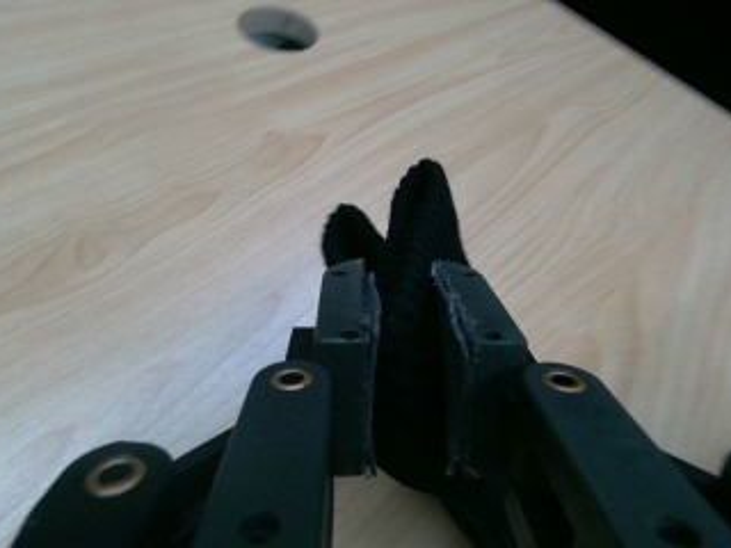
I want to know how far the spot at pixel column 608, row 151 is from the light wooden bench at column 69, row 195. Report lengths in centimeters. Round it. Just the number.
30
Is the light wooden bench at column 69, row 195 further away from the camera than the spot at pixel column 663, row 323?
no
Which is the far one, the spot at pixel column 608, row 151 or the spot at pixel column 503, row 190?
spot at pixel column 608, row 151
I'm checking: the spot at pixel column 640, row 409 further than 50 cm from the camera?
no
